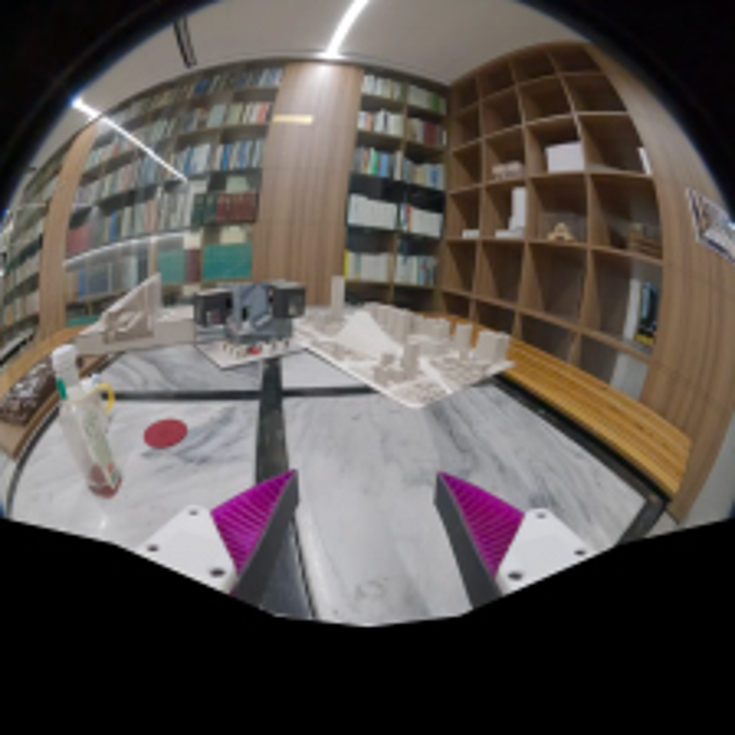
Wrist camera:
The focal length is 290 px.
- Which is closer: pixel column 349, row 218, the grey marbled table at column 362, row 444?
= grey marbled table at column 362, row 444
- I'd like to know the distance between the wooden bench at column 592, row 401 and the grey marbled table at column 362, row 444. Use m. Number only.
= 0.963
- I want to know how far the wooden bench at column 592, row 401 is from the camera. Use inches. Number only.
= 33.4
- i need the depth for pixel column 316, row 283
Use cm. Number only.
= 228.3
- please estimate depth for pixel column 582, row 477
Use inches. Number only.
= 14.1
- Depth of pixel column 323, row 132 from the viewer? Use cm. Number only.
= 181.5
